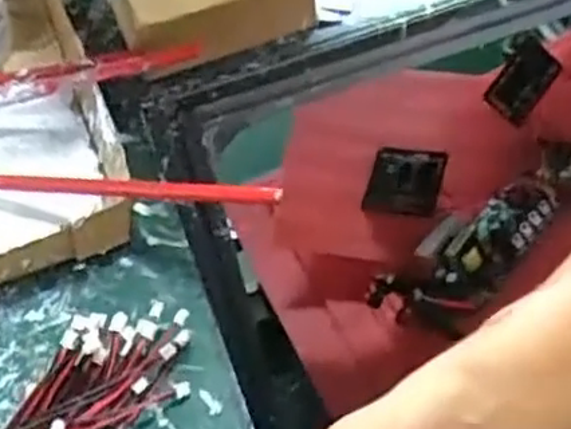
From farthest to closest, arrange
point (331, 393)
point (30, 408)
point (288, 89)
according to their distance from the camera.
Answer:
point (331, 393), point (288, 89), point (30, 408)

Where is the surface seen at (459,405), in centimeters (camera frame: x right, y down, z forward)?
(6.9, 7.6, 33.1)

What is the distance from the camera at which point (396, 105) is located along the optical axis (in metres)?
1.09

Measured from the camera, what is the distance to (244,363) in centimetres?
108.4

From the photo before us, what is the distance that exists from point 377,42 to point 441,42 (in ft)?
0.20

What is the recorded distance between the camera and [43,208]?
0.53 m

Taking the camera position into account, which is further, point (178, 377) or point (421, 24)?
point (421, 24)

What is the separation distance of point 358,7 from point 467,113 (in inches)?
19.38

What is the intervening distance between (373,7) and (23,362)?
1.193 ft

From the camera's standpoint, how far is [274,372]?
1.10 meters

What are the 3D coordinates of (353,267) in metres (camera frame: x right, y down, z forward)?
(0.087, 0.067, 1.057)

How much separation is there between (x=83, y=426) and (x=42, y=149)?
221mm

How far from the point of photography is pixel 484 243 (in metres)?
0.98

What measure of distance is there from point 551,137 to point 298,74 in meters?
0.57

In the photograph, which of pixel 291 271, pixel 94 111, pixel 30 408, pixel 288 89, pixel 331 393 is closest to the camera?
pixel 30 408

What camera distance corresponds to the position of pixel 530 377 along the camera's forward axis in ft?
1.13

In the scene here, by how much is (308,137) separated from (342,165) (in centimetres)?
5.8

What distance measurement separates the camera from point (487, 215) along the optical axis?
1.00 metres

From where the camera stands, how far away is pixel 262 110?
640 mm

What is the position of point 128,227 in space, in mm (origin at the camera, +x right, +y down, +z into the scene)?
(-98, 8, 508)

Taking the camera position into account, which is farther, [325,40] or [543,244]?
[543,244]

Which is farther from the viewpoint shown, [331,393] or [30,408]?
[331,393]

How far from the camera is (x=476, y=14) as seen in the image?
626mm
